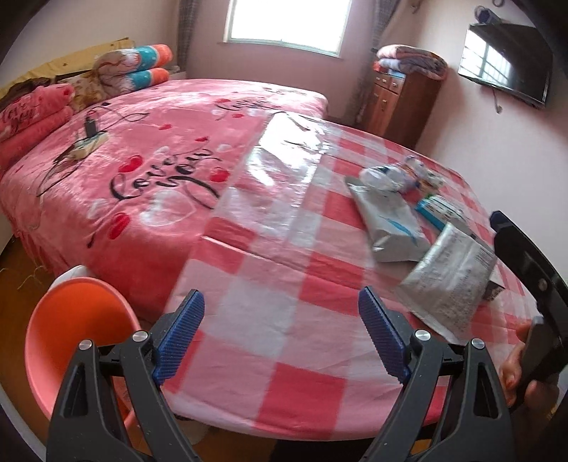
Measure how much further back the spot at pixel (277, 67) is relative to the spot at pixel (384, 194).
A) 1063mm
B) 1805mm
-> B) 1805mm
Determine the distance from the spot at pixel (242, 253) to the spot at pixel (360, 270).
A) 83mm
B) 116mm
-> B) 116mm
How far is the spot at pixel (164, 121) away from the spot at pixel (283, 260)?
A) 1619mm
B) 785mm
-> B) 785mm
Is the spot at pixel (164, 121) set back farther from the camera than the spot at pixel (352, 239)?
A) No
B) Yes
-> B) Yes
